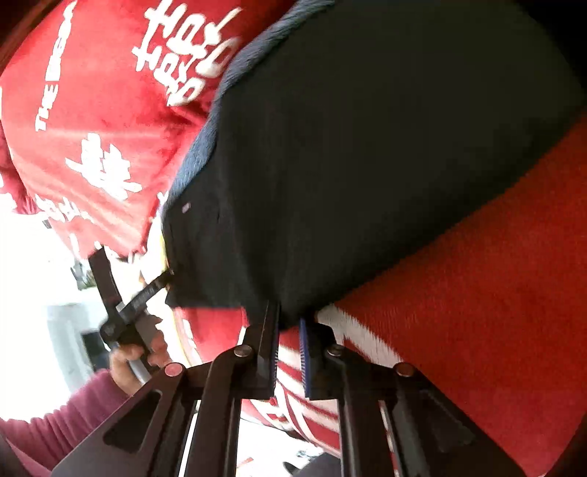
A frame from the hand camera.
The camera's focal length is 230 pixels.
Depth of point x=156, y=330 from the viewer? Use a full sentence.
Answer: Point x=156, y=330 lies at roughly 290 mm from the camera.
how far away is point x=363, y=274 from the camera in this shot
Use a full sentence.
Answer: Point x=363, y=274 sits 104 mm from the camera.
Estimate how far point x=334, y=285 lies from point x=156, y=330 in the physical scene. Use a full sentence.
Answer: From point x=156, y=330 to point x=334, y=285 it is 308 mm.
